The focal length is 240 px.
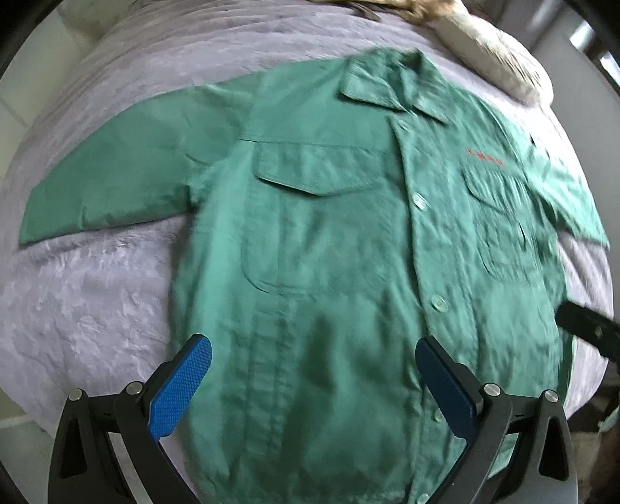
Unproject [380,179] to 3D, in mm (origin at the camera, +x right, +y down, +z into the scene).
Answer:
(75, -78, 247)

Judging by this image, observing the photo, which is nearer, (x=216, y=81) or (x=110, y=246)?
(x=110, y=246)

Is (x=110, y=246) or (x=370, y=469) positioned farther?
(x=110, y=246)

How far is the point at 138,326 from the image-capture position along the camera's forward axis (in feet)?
0.632

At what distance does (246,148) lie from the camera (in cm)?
24.4

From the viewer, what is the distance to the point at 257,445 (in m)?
0.163

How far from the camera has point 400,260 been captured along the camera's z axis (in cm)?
22.2

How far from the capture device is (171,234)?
0.229 m

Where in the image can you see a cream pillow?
(491, 55)

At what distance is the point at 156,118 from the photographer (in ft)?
0.829

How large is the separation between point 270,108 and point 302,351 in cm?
27.2

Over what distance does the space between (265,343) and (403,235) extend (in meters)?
0.164

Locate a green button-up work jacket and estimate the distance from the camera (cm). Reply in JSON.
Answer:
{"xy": [329, 253], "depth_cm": 22.2}

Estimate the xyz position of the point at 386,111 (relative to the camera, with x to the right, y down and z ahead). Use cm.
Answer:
(10.0, -18.7, 27.5)

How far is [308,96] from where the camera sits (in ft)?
0.879

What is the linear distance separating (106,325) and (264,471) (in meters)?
0.219

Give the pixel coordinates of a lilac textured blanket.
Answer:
[84, 296]

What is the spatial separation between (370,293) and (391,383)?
8.1 centimetres

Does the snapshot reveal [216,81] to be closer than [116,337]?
No

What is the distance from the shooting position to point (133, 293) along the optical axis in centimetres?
20.2
